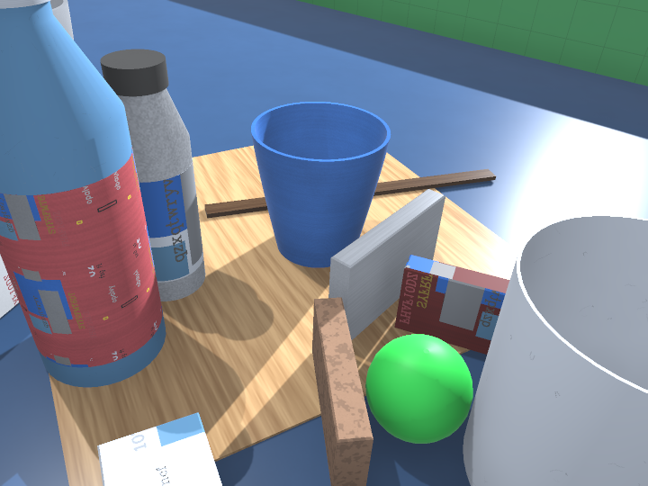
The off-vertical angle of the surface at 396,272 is 0 degrees.
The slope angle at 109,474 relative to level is 0 degrees.
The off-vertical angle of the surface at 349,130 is 9 degrees.
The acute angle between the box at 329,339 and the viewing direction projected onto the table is 9 degrees.
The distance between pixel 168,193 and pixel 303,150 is 4.6 in.
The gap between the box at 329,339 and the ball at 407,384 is 0.2 in.
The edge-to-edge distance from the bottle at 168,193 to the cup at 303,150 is 1.5 in.
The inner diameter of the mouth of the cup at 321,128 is 3.1 in.
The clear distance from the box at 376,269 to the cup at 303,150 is 1.0 in.
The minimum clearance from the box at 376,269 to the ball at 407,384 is 1.2 in.
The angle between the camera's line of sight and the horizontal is 36 degrees.
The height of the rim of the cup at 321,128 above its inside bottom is 3.1 in.
